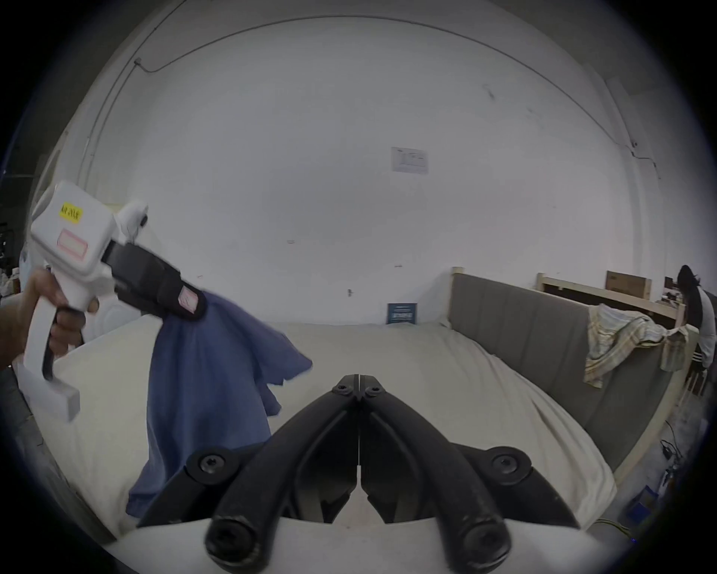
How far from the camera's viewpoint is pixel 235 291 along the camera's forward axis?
3.792 feet

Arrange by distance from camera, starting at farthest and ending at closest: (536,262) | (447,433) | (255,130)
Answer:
(536,262), (255,130), (447,433)

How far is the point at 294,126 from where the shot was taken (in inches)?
39.97

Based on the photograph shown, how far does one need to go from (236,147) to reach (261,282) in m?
0.897

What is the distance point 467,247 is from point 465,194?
0.343 m

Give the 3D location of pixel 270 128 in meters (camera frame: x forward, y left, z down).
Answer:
(1.006, 0.543, -0.983)

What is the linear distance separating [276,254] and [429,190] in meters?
0.962

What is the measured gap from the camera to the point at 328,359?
76.0 centimetres

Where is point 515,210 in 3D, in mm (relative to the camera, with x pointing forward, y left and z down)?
(1169, -1107, -541)

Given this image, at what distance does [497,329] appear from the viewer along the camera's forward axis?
0.687 m

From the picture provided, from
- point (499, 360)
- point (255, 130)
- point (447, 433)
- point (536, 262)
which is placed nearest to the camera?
point (447, 433)

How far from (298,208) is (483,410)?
1.216 meters

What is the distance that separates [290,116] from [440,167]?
993 mm

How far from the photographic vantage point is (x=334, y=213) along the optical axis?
1.124 meters

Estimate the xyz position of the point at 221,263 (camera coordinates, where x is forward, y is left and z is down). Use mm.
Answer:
(1125, 842, -145)

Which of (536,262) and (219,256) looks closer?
(219,256)

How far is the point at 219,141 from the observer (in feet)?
3.240

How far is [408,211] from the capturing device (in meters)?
1.143

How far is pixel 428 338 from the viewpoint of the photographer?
0.943 meters

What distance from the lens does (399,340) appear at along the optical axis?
0.940 m

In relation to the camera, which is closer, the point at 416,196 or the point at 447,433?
the point at 447,433

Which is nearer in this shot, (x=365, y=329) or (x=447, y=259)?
(x=365, y=329)

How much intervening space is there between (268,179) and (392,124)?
2.694 feet
